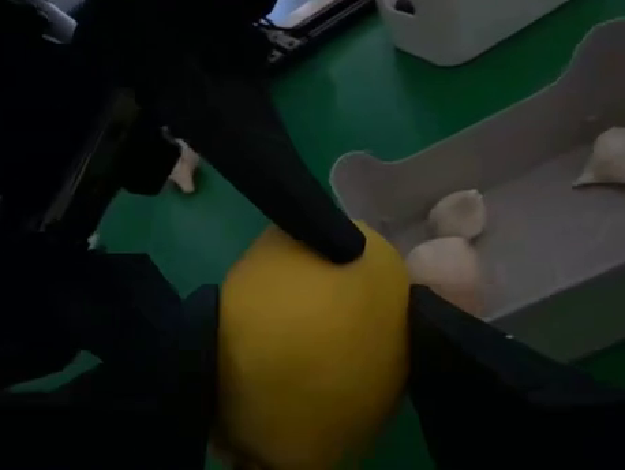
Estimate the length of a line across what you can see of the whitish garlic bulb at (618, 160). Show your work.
Physical span ≈ 3.2 cm
Edge pixels: (617, 127), (619, 183)
Span in the image = √((619 - 617)² + (183 - 127)²) = 56 px
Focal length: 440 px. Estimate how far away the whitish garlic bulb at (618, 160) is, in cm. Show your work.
Depth = focal length · physical span / span in the image = 440 · 3.2 / 56 = 25.1 cm
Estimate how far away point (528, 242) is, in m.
0.26
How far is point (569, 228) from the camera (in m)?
0.26
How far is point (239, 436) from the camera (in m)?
0.09
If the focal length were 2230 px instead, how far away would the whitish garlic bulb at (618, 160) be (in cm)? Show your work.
Depth = focal length · physical span / span in the image = 2230 · 3.2 / 56 = 127.4 cm
